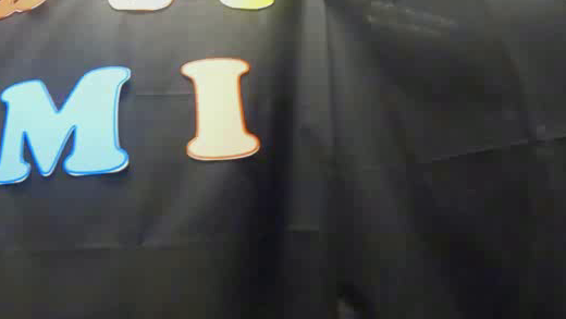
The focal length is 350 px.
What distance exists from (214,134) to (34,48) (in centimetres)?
57.0

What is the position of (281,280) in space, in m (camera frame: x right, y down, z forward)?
(0.001, 0.310, 0.748)

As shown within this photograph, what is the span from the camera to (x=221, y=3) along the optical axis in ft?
2.905

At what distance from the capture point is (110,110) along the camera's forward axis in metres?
0.725

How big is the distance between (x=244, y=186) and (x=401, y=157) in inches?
13.61

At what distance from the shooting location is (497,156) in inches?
19.89

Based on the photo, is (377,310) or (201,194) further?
(201,194)

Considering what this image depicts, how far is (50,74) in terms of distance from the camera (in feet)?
2.312

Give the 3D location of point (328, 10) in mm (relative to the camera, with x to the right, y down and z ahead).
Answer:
(142, -500, 919)

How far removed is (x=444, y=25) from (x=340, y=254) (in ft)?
2.041

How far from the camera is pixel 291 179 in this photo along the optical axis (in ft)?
2.640

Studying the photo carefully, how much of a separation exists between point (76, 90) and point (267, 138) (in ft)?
1.548

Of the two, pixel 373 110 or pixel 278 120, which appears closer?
pixel 373 110

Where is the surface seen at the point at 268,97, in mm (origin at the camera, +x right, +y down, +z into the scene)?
(-32, -174, 841)

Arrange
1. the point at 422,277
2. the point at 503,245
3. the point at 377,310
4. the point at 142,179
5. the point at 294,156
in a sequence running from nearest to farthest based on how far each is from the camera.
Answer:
the point at 503,245 < the point at 422,277 < the point at 377,310 < the point at 142,179 < the point at 294,156

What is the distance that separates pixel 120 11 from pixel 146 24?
0.327ft

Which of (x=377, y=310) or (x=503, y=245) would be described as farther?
(x=377, y=310)

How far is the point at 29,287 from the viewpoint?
57.4 centimetres

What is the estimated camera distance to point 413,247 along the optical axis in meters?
0.615

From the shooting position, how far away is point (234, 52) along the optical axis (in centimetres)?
85.0

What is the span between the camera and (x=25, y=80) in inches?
26.92

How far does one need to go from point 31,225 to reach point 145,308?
33.9 centimetres

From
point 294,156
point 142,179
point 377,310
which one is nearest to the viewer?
point 377,310
